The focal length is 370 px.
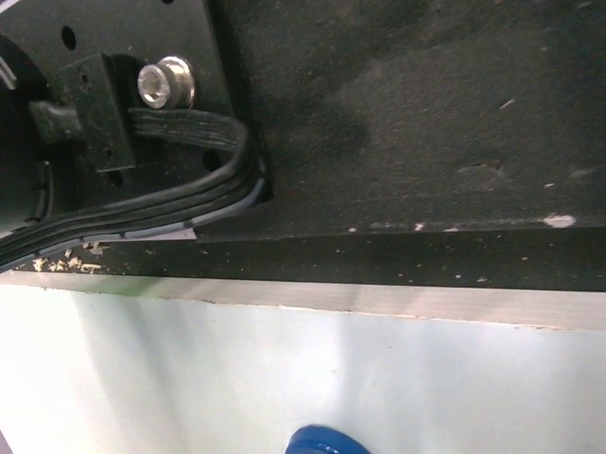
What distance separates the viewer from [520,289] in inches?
2.74

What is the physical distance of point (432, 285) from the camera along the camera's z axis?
7.8 cm

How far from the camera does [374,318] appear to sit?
7.6 centimetres

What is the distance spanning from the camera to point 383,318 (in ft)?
0.25
